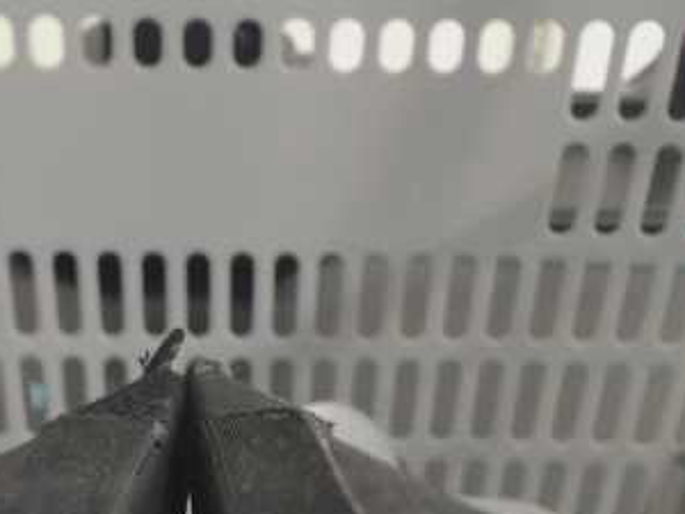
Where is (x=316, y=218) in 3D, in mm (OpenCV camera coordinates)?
(-9, -14, 511)

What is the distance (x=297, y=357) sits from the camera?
546 millimetres

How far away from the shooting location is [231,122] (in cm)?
48.7

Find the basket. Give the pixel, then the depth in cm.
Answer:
(197, 142), 48.9 cm

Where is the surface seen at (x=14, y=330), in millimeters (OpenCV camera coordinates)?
(-121, 27, 529)

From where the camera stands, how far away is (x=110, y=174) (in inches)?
19.36

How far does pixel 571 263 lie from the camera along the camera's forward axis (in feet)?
1.76

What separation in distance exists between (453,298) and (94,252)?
0.14m

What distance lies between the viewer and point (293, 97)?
0.48m

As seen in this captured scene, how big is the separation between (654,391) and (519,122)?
13.3 cm

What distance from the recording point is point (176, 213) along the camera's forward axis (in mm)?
502

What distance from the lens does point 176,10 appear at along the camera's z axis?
1.463ft

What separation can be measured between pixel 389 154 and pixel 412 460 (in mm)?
130

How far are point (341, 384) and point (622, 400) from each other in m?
0.11

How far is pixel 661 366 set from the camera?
56.0 centimetres
